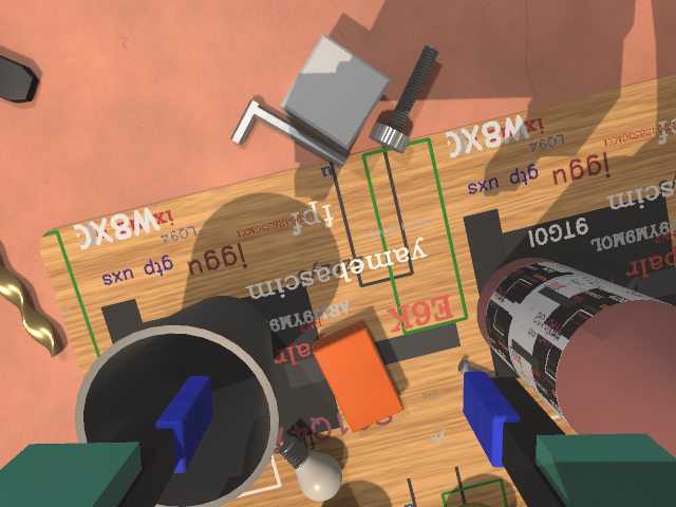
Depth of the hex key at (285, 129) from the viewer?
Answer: 0.252 m
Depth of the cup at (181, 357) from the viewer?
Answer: 0.269 m
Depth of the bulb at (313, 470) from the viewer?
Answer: 0.266 m
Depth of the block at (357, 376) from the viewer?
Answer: 0.261 m
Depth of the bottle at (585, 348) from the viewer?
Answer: 0.171 m
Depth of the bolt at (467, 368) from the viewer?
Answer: 0.274 m
